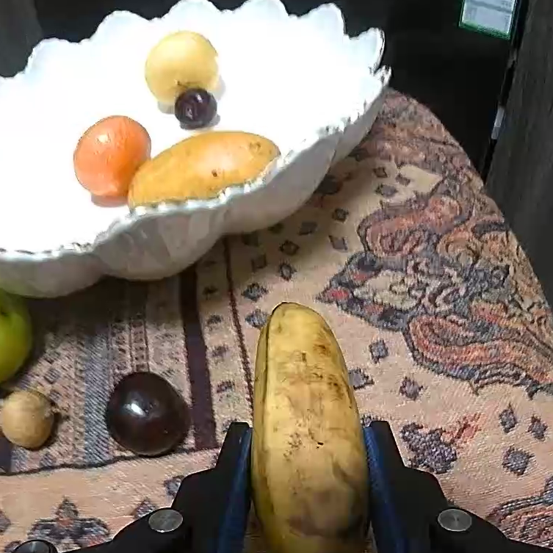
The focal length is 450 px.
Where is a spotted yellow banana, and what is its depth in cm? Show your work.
Location: (309, 442)
Edge pixels: (251, 463), (366, 458)
Apparent size = √((366 - 251)² + (463 - 458)²) = 115 px
Actual size ≈ 2.8 cm
Distance from the camera = focal length × actual size / apparent size = 450 × 2.8 / 115 = 11.0 cm
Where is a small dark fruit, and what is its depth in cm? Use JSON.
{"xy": [195, 106], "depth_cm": 25.6}
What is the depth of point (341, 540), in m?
0.09
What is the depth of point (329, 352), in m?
0.13
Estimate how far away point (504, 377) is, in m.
0.16
